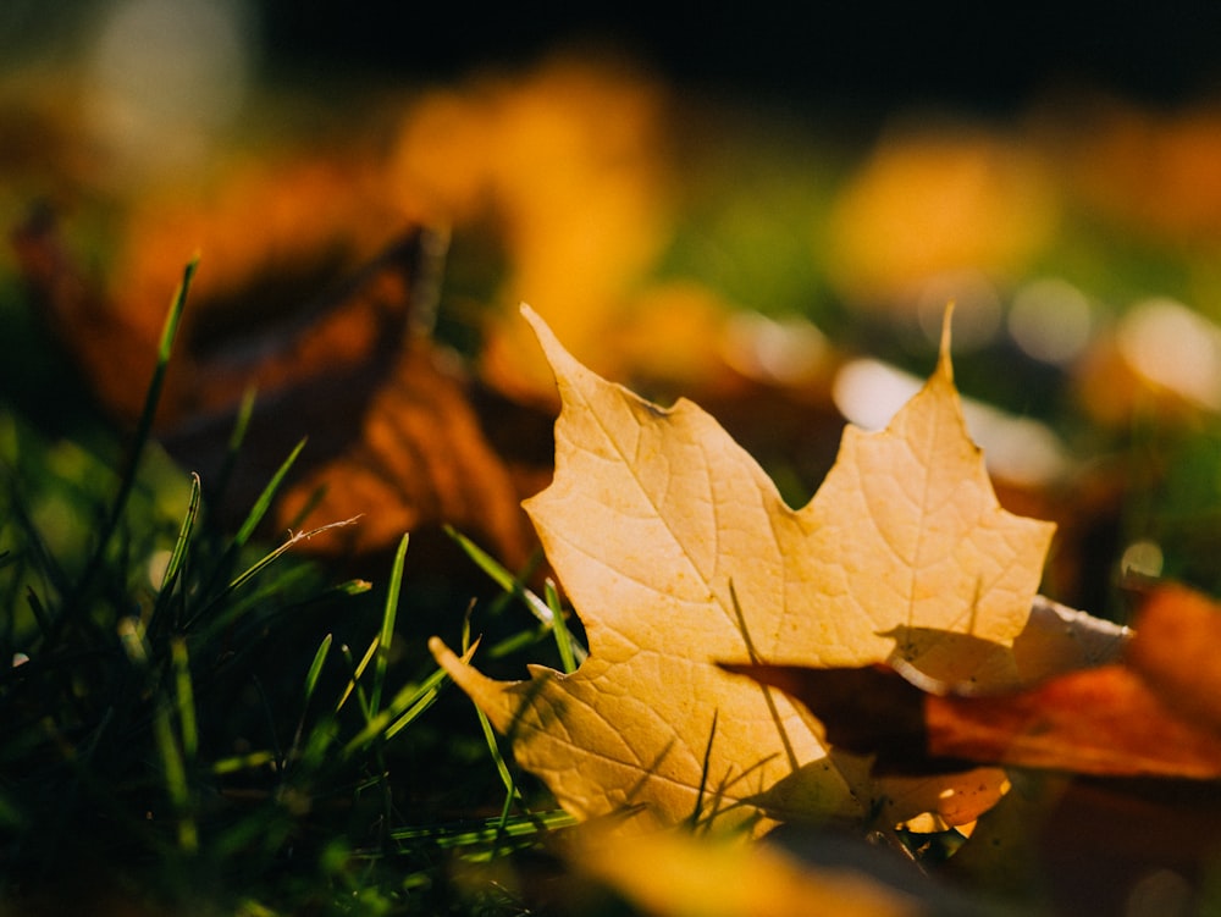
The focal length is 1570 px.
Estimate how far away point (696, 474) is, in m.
0.20
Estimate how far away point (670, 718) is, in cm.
19.3
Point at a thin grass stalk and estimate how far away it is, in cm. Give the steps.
Location: (137, 447)
Edges: (60, 627), (195, 260)
Span in the image = sqrt((195 - 60)^2 + (627 - 260)^2) = 391 px
Physical span: about 5.5 cm
Depth = focal length * physical span / span in the image = 1570 * 5.5 / 391 = 22.1 cm
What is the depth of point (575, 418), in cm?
19.7
